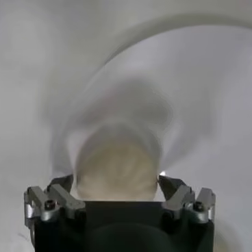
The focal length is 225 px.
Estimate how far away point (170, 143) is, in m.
0.236
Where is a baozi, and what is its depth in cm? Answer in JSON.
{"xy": [117, 165], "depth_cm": 23.1}
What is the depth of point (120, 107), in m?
0.226
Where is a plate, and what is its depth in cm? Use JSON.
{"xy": [240, 137], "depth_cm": 23.4}
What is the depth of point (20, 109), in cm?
24.4
